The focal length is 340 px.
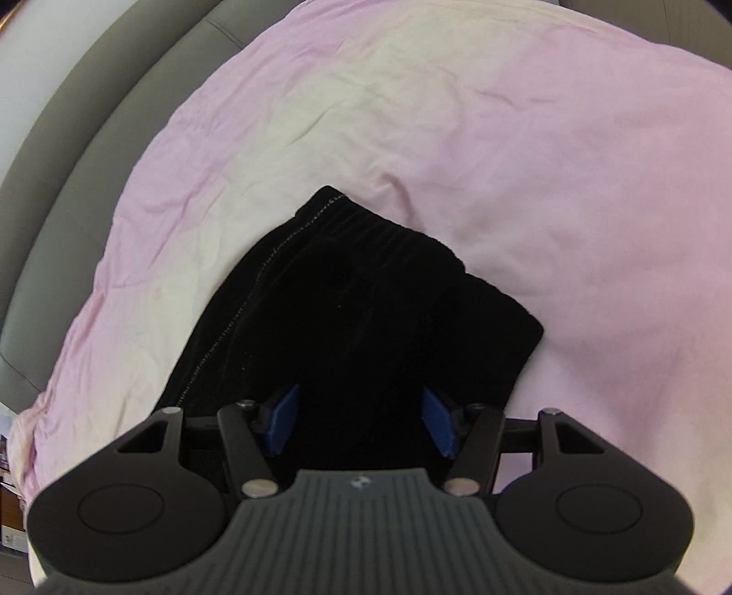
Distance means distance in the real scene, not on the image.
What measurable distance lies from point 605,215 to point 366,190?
14.8 cm

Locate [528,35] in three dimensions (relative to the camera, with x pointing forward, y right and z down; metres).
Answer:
(0.191, 0.136, -0.226)

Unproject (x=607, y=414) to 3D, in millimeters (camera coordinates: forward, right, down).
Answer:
(116, 105, 45)

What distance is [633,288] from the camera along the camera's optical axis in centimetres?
12.3

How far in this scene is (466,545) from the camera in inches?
1.64

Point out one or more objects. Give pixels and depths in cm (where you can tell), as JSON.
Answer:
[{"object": "bedspread", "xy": [503, 137], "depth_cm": 18.1}, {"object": "pants", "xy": [357, 311]}]

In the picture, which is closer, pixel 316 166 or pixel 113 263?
pixel 316 166

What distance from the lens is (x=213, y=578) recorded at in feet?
0.111

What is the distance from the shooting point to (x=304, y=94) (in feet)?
0.950

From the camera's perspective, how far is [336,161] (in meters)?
0.240

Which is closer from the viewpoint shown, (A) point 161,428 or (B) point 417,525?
(B) point 417,525

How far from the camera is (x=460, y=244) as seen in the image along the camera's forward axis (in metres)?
0.180

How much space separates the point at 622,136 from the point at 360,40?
27.5cm

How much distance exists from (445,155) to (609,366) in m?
0.154

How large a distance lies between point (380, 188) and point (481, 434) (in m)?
0.176

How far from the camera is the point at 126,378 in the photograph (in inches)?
10.63

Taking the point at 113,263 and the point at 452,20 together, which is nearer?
the point at 452,20

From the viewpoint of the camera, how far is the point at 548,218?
0.504ft
